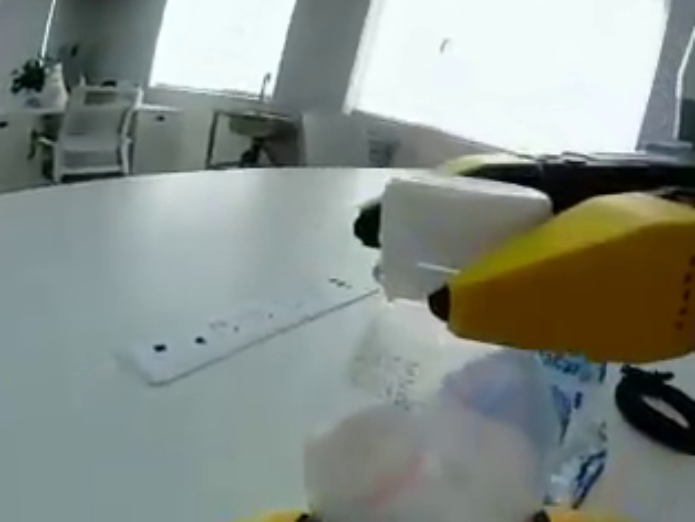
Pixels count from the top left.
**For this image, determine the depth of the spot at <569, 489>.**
23.2 centimeters.

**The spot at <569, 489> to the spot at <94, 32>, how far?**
610.9 centimeters.

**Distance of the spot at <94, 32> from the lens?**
450.5 centimeters.

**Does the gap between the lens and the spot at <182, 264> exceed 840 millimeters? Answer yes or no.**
No.

